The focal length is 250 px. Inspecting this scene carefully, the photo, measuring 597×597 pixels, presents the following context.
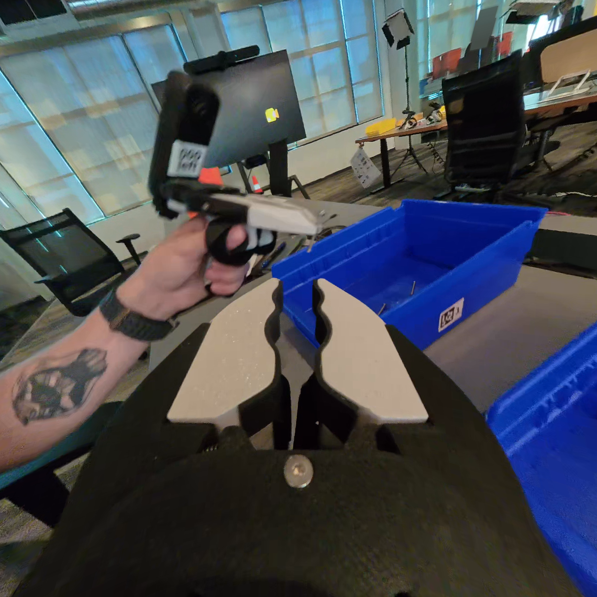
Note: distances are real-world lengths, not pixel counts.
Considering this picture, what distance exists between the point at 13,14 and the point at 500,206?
4.659 metres

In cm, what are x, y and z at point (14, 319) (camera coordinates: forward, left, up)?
(339.2, 384.2, -28.8)

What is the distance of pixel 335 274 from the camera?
43.6 centimetres

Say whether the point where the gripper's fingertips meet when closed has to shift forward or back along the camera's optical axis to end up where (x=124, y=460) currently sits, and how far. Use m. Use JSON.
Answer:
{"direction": "back", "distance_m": 0.090}

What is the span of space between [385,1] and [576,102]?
17.737 ft

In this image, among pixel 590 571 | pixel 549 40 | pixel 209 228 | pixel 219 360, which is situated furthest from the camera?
pixel 549 40

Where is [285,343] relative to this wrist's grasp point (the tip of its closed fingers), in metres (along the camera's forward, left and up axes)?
(0.243, 0.020, -0.078)

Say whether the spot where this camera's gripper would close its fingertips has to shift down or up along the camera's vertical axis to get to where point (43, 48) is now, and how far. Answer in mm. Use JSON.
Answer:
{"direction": "up", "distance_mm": 3206}

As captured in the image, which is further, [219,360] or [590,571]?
[590,571]

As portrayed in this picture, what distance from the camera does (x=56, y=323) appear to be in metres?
2.967

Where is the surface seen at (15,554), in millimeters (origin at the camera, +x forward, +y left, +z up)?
(258, 292, -264)

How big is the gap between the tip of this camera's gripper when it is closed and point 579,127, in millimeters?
5239

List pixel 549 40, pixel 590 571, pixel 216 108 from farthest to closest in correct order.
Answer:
pixel 549 40, pixel 216 108, pixel 590 571

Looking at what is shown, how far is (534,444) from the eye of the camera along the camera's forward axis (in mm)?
177

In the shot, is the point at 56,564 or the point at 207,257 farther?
the point at 207,257

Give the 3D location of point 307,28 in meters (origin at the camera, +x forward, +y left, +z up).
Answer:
(4.390, -0.161, 4.733)

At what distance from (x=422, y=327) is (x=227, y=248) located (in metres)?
0.215

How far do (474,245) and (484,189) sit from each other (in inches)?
106.22

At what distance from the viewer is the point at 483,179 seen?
173.6 centimetres

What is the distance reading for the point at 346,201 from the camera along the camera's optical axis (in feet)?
11.705

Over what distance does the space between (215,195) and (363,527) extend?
9.06 inches

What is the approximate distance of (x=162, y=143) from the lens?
0.223 meters

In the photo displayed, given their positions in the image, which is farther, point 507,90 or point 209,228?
point 507,90

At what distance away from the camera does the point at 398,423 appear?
0.063 m

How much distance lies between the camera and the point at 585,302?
294 millimetres

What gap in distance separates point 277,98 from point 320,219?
128.01 inches

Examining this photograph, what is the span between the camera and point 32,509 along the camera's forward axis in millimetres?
361
